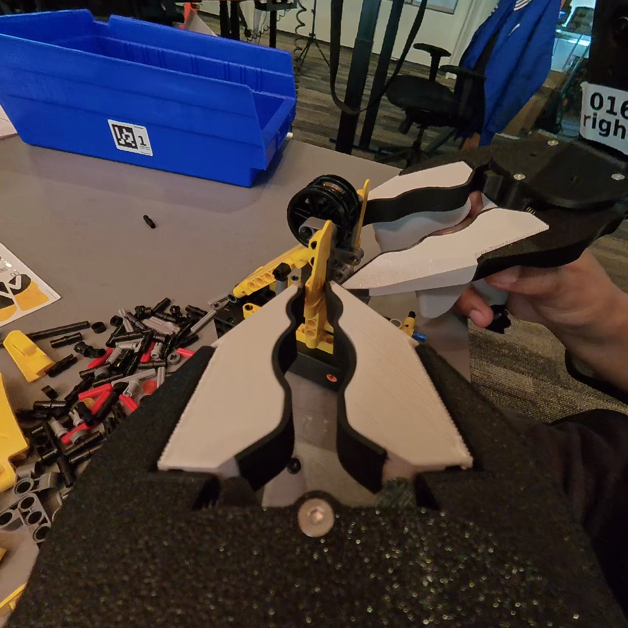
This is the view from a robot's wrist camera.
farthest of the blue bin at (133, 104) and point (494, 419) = blue bin at (133, 104)
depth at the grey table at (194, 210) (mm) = 325
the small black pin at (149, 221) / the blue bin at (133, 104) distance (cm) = 12.6
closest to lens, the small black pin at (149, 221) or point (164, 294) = point (164, 294)
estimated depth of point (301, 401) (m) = 0.198
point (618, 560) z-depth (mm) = 211
